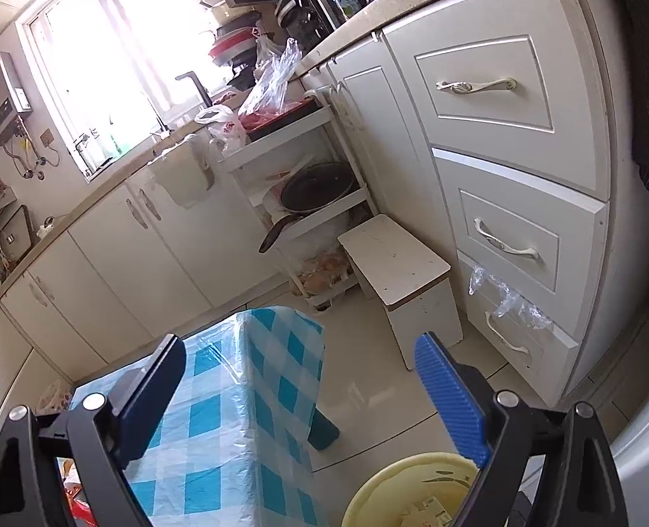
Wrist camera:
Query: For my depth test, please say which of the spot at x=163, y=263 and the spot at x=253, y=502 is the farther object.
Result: spot at x=163, y=263
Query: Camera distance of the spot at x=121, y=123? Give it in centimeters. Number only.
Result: 130.6
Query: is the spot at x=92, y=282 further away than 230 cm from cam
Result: nope
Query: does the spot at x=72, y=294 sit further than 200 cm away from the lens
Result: nope
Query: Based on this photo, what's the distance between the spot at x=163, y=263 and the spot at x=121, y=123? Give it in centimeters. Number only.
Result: 94.3
